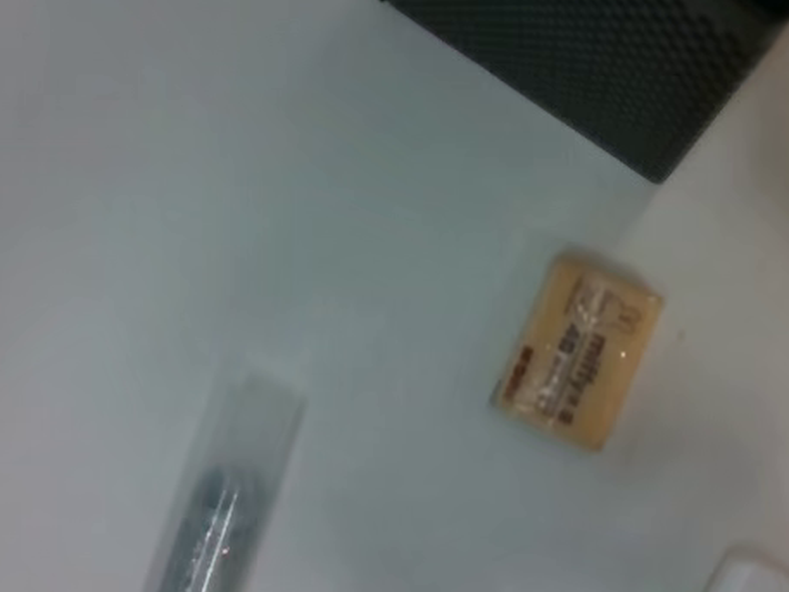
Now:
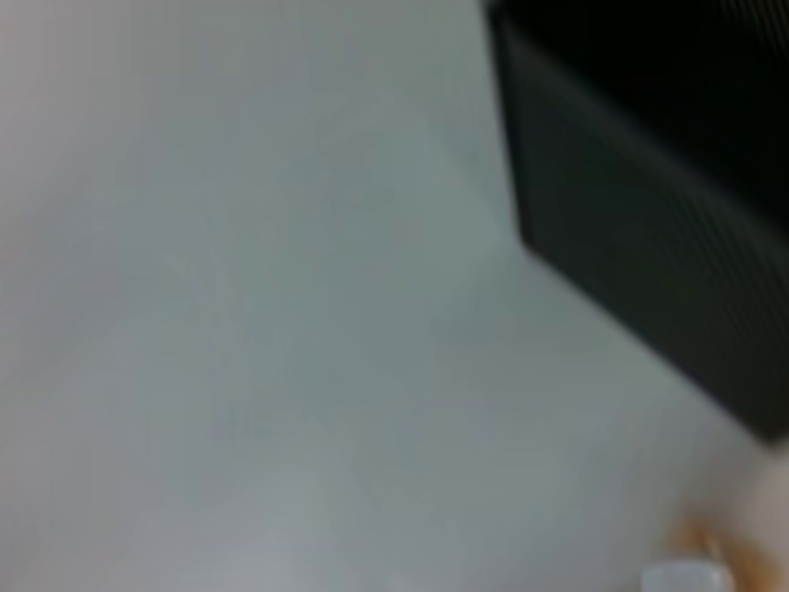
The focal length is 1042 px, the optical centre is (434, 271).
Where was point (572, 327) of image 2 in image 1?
[435, 78]
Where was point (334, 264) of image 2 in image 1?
[174, 37]
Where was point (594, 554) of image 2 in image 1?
[474, 308]
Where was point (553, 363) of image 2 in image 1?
[418, 119]
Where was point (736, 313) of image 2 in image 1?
[563, 22]
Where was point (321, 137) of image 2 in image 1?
out of view
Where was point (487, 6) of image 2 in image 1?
out of view
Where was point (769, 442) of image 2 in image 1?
[642, 174]
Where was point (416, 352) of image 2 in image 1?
[274, 123]
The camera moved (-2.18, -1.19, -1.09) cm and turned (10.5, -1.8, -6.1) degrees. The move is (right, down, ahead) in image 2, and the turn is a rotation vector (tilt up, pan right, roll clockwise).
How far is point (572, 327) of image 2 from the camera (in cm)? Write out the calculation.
Match in image 1: (435, 78)
Lens distortion: small
With the camera's turn undone = (435, 78) rotated by (-10.5, 1.8, 6.1) degrees = (478, 274)
Disparity in x = 478 - 572 = -94 px
Pixels from centre = 478 - 434 = 44 px
Depth = (focal length * move right - pixels from centre * move ahead) / disparity = (1042 * (-2.18) - 44 * (-1.09)) / (-94) = (-2271.56 - (-47.96)) / (-94) = -2223.6 / (-94) = 23.7 cm
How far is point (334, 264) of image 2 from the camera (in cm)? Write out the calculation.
Match in image 1: (174, 37)
Lens distortion: small
With the camera's turn undone = (174, 37) rotated by (-10.5, 1.8, 6.1) degrees = (230, 209)
Disparity in x = 230 - 334 = -104 px
Pixels from centre = 230 - 434 = -204 px
Depth = (focal length * move right - pixels from centre * move ahead) / disparity = (1042 * (-2.18) - (-204) * (-1.09)) / (-104) = (-2271.56 - 222.36) / (-104) = -2493.92 / (-104) = 24.0 cm
